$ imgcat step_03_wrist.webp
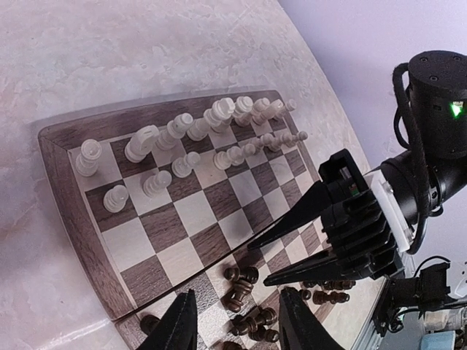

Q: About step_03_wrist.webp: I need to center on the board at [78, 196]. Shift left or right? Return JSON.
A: {"answer": "left"}
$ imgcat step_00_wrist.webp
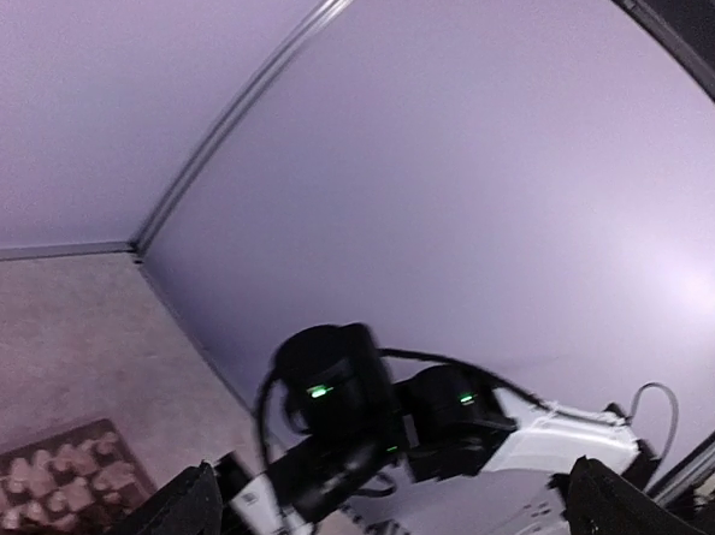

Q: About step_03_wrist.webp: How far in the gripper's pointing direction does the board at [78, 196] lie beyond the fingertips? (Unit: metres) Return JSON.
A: {"answer_m": 0.069}
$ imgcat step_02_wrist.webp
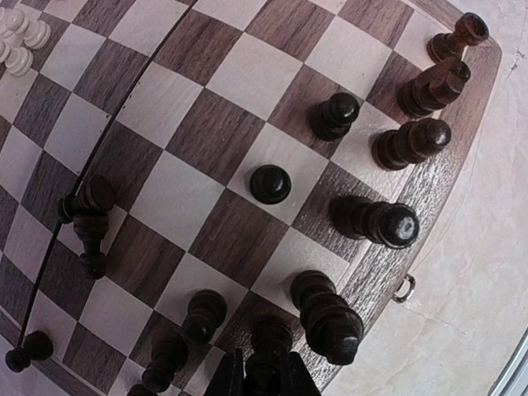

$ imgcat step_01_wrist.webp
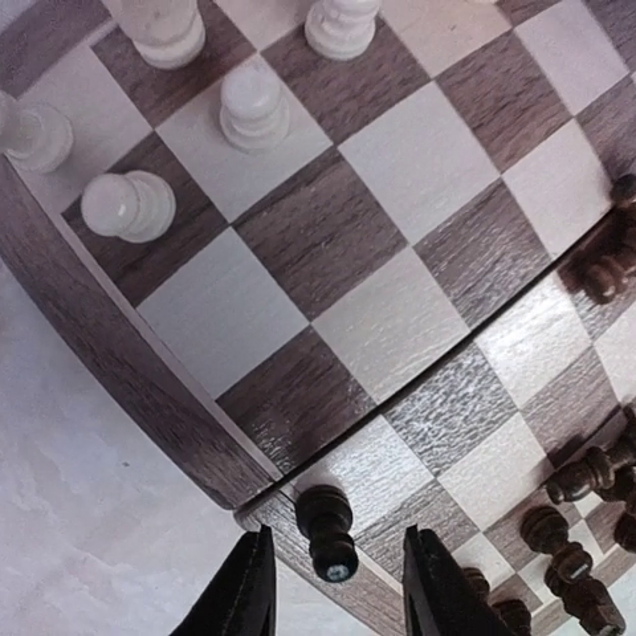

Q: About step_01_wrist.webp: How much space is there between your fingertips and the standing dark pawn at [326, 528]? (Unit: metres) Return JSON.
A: {"answer_m": 0.013}
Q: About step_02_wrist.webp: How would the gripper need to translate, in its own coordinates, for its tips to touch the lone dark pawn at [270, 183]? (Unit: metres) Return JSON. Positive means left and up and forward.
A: {"left_m": -0.004, "up_m": 0.047, "forward_m": 0.042}
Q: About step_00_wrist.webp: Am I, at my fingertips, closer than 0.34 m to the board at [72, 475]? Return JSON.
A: {"answer": false}
